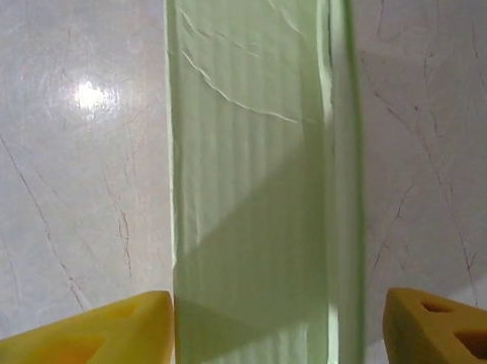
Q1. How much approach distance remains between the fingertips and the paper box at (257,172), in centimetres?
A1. Roughly 0.8 centimetres.

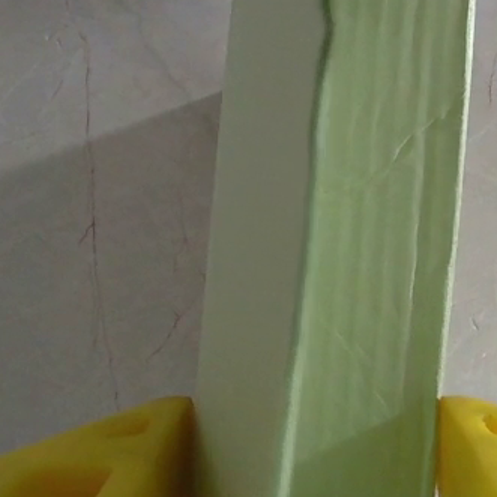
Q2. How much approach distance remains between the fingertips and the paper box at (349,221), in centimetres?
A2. Roughly 0.7 centimetres.

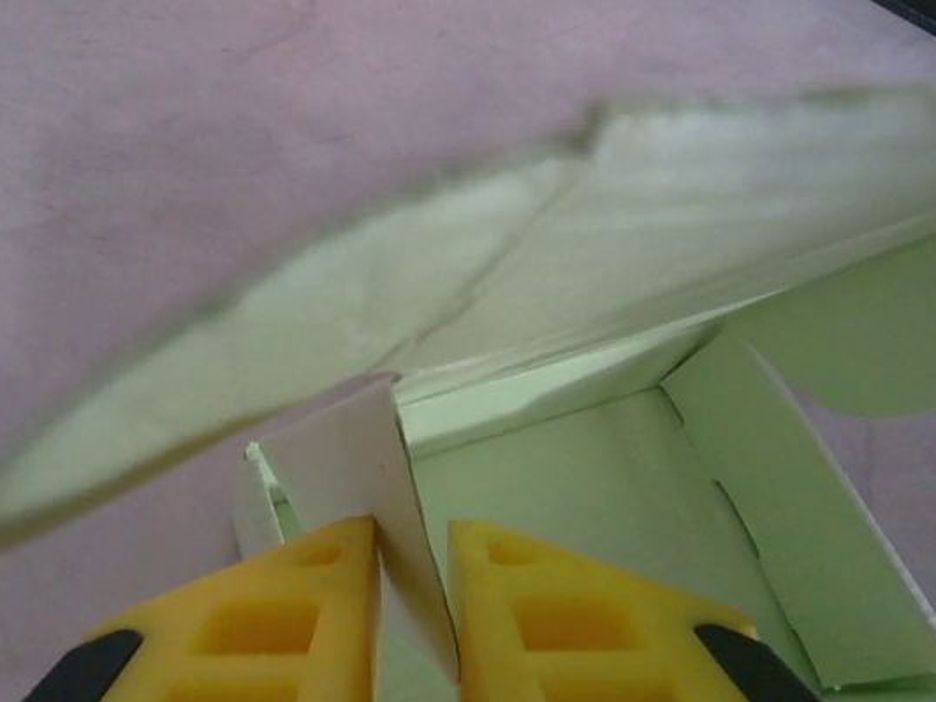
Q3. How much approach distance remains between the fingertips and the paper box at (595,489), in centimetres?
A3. Roughly 9.2 centimetres.

